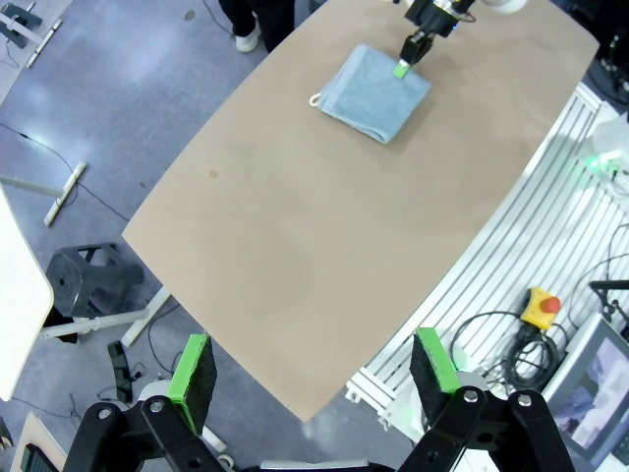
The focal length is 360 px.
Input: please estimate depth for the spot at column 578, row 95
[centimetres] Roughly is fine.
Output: 75 cm
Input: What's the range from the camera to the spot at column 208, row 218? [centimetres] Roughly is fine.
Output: 74 cm
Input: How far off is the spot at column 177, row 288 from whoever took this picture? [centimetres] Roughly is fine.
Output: 74 cm
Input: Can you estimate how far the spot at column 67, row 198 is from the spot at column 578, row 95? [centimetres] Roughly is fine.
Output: 258 cm
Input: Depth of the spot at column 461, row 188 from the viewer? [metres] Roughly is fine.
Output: 0.66 m
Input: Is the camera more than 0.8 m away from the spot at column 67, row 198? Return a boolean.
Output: true
